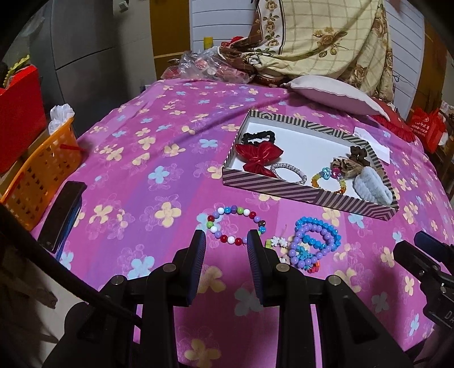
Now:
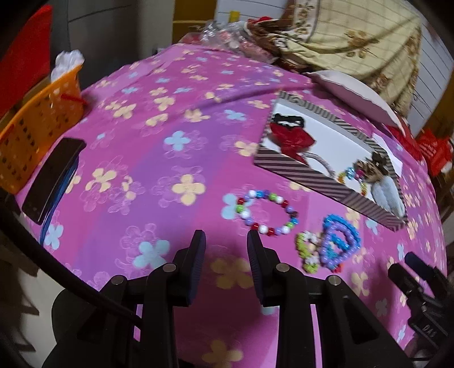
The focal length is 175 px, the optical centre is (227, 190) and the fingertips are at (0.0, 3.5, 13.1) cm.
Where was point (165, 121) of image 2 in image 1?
[147, 159]
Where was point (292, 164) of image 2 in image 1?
[257, 178]
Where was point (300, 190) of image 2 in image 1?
[270, 200]
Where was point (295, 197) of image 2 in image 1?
[264, 207]
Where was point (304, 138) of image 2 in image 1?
[271, 151]
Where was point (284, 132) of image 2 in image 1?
[250, 150]
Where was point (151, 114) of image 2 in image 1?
[136, 154]
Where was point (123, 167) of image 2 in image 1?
[117, 202]
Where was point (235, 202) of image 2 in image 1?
[207, 220]
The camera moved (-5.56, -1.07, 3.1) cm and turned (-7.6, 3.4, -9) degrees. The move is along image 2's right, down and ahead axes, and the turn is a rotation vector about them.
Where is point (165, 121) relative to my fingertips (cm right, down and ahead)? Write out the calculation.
In image 1: (147, 159)
Lens distortion: noticeable, but triangulation still works here
Without the rotation = (147, 159) rotated by (7.6, -3.4, 9) degrees = (139, 119)
Disparity in x = 139 - 165 = -26 px
Pixels from centre = 139 - 227 = -88 px
Depth = (focal length * move right - pixels from centre * move ahead) / disparity = (175 * (-5.56) - (-88) * 3.1) / (-26) = (-973 - (-272.8)) / (-26) = -700.2 / (-26) = 26.9 cm
Right of the camera ~ -10.7 cm
Down from the camera ~ -11.8 cm
Offset = (right, down, depth) - fingertips = (-10.7, -11.8, 26.9) - (0.0, 3.5, 13.1) = (-10.7, -15.3, 13.8) cm
Would closing now pinch that exact spot? no
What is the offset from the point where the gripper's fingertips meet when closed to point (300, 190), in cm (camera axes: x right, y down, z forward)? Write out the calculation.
In image 1: (270, 200)
Lens distortion: too large to triangulate
Depth by eye ~ 23.4 cm
Right of the camera ~ 10.4 cm
Down from the camera ~ 0.1 cm
Offset = (right, down, depth) - fingertips = (10.4, 0.1, 23.4) - (0.0, 3.5, 13.1) = (10.4, -3.4, 10.3) cm
Would closing now pinch that exact spot? no
